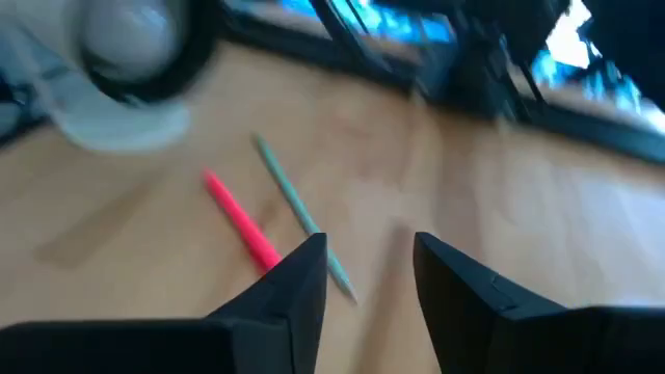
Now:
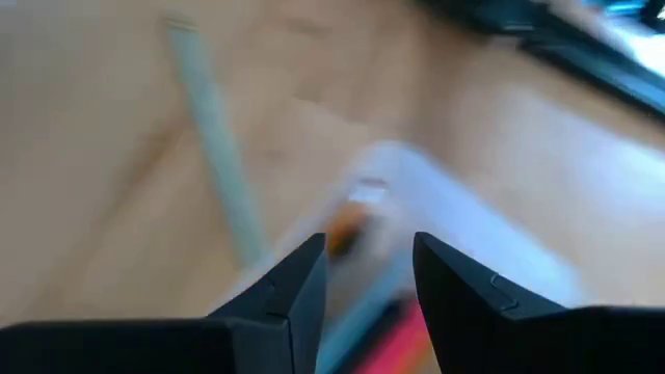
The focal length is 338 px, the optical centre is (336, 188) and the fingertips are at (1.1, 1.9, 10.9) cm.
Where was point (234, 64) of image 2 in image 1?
[305, 162]
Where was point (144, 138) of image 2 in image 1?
[255, 210]
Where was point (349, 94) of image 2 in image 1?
[389, 171]
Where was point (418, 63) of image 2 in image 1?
[438, 149]
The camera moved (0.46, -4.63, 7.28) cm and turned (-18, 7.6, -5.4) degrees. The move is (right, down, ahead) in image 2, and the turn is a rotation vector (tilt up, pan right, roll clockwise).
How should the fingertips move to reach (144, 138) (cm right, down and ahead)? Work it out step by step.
Same point in image 1: (255, 210)
Lens distortion: small
Without the rotation = (255, 210) rotated by (18, -7.6, 5.4) degrees = (205, 90)
Parallax in x = 205 - 144 = 61 px
Pixels from centre = 205 - 336 = -131 px
Depth = (focal length * move right - pixels from centre * move ahead) / parallax = (338 * 0.46 - (-131) * 7.28) / 61 = (155.48 - (-953.68)) / 61 = 1109.16 / 61 = 18.2 cm
Right of the camera = (x - centre x) * depth / focal length = (144 - 336) * 18.2 / 338 = -10.3 cm
Down from the camera = (y - centre y) * depth / focal length = (138 - 188) * 18.2 / 338 = -2.7 cm
From the fingertips = (right, down, depth) - fingertips = (-10.3, -2.7, 18.2) - (1.1, 1.9, 10.9) = (-11.4, -4.6, 7.3) cm
Would the fingertips close on that exact spot? no
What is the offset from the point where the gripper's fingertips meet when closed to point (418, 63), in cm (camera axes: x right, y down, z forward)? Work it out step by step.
Same point in image 1: (438, 149)
Lens distortion: small
Without the rotation = (438, 149) rotated by (18, -7.6, 5.4) degrees = (405, 45)
Parallax in y = 45 - 63 = -18 px
Pixels from centre = 45 - 188 = -143 px
Depth = (focal length * move down - pixels from centre * move ahead) / parallax = (338 * (-4.63) - (-143) * 7.28) / (-18) = (-1564.94 - (-1041.04)) / (-18) = -523.9 / (-18) = 29.1 cm
Right of the camera = (x - centre x) * depth / focal length = (418 - 336) * 29.1 / 338 = 7.1 cm
Down from the camera = (y - centre y) * depth / focal length = (63 - 188) * 29.1 / 338 = -10.8 cm
From the fingertips = (right, down, depth) - fingertips = (7.1, -10.8, 29.1) - (1.1, 1.9, 10.9) = (6.0, -12.7, 18.2) cm
Would the fingertips close on that exact spot? no
